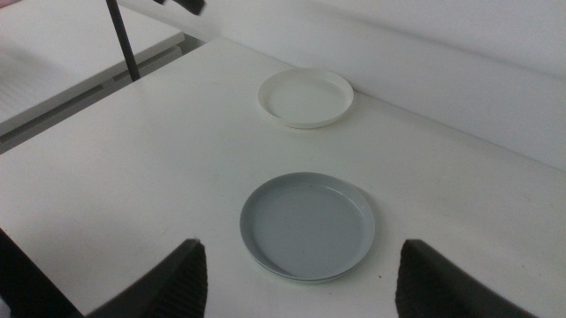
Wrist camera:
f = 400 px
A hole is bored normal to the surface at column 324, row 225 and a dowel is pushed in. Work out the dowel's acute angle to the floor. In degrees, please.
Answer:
88
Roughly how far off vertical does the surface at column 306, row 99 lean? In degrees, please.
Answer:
89
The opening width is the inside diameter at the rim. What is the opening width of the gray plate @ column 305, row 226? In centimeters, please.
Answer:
17.2
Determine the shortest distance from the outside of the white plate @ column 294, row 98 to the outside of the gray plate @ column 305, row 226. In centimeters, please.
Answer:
11.9
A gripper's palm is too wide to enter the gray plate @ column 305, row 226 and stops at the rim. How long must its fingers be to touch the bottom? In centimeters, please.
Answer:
1.2
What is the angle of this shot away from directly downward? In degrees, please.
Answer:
46
